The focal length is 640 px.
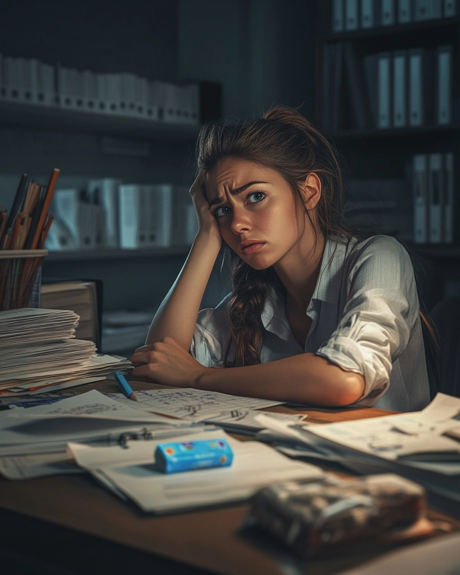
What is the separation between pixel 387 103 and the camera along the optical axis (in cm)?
266

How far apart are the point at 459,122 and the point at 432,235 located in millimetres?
449

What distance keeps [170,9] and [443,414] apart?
3.00 m

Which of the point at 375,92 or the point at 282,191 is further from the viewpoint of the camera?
the point at 375,92

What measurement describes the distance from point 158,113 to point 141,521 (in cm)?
248

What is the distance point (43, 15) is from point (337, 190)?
1.82 m

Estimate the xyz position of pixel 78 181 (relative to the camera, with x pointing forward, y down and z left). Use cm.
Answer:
(285, -47, 67)

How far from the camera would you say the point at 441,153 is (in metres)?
2.71

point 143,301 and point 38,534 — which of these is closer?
point 38,534

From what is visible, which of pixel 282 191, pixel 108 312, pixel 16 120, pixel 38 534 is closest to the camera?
pixel 38 534

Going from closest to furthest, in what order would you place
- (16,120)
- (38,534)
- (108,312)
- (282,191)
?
1. (38,534)
2. (282,191)
3. (16,120)
4. (108,312)

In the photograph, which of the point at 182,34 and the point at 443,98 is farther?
the point at 182,34

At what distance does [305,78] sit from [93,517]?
3012 millimetres

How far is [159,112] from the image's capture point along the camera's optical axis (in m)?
2.82

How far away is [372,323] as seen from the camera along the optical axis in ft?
3.46

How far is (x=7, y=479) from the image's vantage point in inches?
25.4

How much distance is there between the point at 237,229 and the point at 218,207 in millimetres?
137

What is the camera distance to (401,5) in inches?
102

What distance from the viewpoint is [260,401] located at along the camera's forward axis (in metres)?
0.97

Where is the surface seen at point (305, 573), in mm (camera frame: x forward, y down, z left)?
(439, 196, -52)

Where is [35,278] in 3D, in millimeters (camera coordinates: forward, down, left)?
(1476, -20, 447)

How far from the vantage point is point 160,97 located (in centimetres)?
281

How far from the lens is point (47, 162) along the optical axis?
2.75 metres
